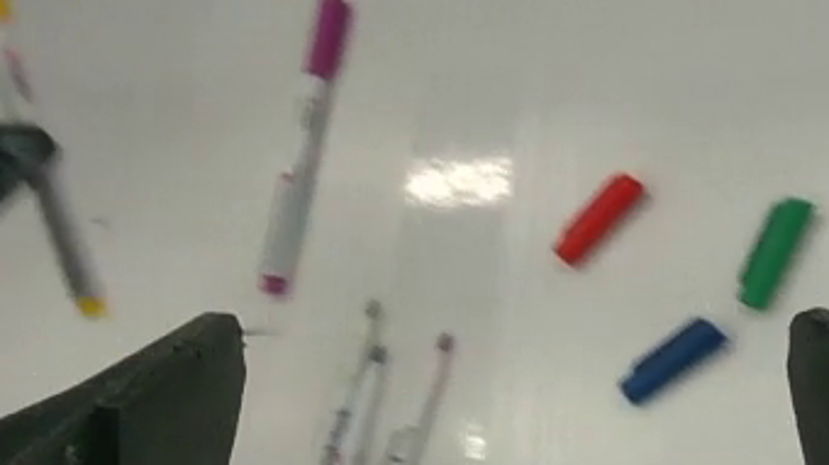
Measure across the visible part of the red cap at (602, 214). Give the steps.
Physical size ≈ 4.3 cm
Edges: (560, 260), (637, 178)
Size in the image = sqrt((637 - 560)^2 + (260 - 178)^2) = 112 px
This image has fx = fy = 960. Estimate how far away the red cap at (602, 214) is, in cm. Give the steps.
Distance = focal length * physical size / size in the image = 960 * 4.3 / 112 = 36.9 cm
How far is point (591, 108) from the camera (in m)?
0.388
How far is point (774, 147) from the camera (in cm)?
35.7
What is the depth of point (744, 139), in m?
0.362
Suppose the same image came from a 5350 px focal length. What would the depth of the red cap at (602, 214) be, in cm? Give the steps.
Distance = focal length * physical size / size in the image = 5350 * 4.3 / 112 = 205.4 cm
